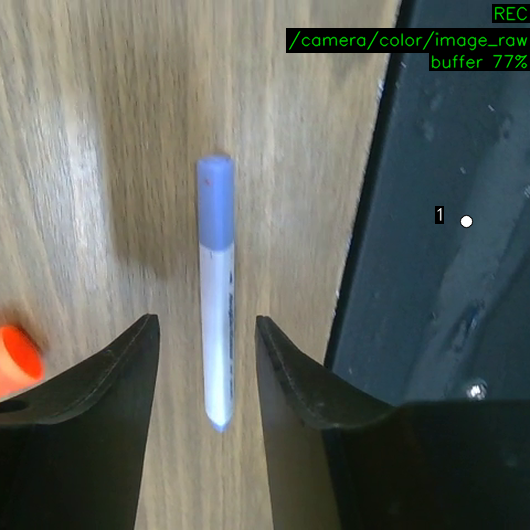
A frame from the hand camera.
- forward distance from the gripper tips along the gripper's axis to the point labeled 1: 4 cm.
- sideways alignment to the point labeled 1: 10 cm to the right.
